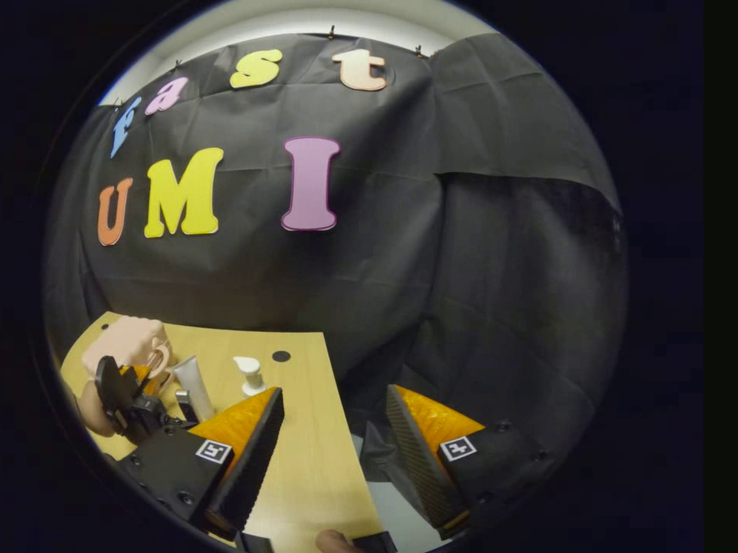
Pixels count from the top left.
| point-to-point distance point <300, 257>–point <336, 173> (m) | 0.330 |
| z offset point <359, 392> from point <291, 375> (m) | 0.415 |
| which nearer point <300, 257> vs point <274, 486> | point <274, 486> |
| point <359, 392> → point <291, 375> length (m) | 0.528 |
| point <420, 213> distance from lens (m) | 0.871 |
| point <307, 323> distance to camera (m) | 0.852 |
